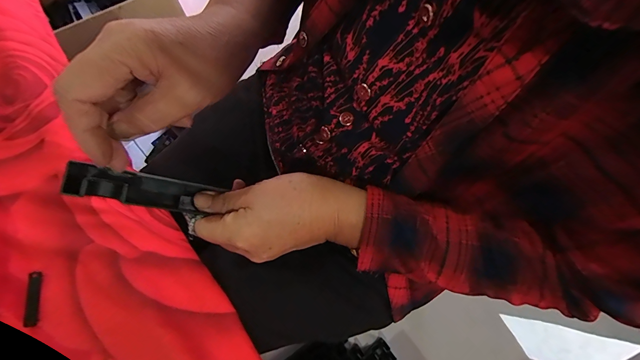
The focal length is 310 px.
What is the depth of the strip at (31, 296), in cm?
27.4
